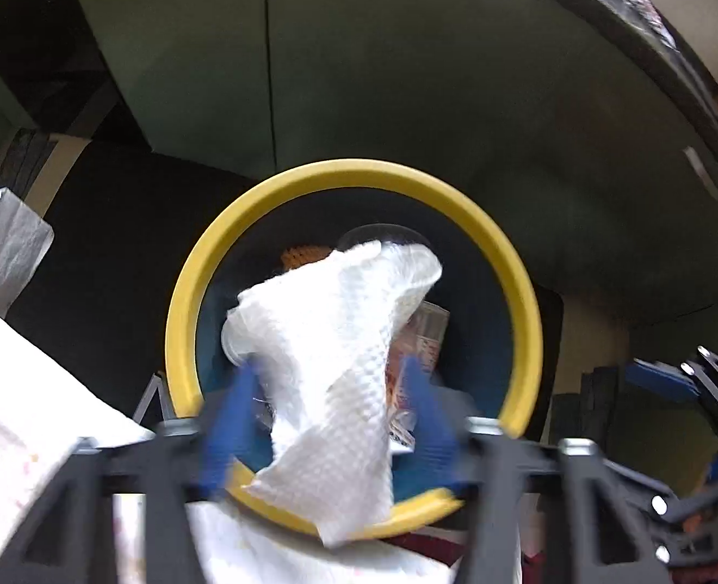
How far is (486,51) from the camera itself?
31.5 cm

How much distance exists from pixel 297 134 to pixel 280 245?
0.463 meters

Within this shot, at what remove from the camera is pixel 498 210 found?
64.2 centimetres

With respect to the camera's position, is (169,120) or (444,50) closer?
(444,50)

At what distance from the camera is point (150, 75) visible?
0.467 meters

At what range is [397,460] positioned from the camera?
22.9 centimetres

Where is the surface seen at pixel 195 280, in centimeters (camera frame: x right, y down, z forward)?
(-9.0, -0.6, 16.9)

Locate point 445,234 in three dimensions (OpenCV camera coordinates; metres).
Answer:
(0.062, -0.040, 0.234)

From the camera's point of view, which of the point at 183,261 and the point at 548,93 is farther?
the point at 183,261

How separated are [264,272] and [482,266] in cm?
15.5

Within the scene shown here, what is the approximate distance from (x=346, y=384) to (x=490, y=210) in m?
0.644

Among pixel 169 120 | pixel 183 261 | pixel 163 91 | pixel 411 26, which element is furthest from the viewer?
pixel 183 261

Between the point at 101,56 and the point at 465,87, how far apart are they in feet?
2.305

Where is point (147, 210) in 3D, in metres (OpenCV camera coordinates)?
(-0.583, -0.225, 0.778)

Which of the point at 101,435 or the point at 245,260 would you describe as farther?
the point at 245,260

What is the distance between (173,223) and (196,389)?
0.777 meters

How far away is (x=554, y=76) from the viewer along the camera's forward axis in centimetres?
30.5

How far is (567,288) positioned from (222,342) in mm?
958

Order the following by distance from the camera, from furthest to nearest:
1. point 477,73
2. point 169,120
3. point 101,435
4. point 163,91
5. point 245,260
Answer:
point 169,120
point 163,91
point 477,73
point 245,260
point 101,435

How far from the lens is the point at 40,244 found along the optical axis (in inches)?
10.51

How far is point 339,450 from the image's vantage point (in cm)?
10.6

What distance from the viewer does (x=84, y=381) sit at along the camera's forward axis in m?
0.641

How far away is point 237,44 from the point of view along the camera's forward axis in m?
0.390
